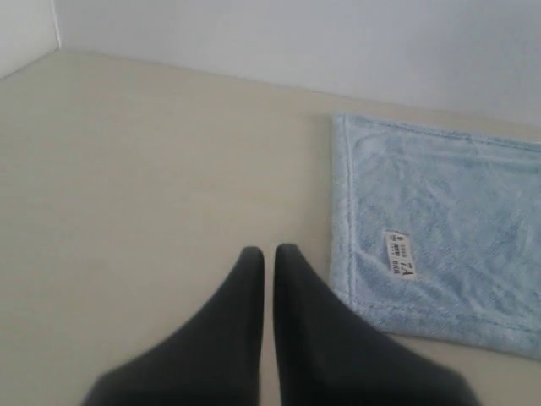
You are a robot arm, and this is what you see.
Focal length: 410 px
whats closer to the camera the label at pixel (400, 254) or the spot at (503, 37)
The label at pixel (400, 254), by the look of it.
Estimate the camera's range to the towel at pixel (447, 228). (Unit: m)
It's about 0.419 m away.
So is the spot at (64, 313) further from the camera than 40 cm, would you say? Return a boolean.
False
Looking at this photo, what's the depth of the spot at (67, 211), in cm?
38.1 cm from the camera.
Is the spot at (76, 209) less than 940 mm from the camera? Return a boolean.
True
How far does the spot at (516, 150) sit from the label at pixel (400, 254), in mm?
Somewhere around 314 mm.
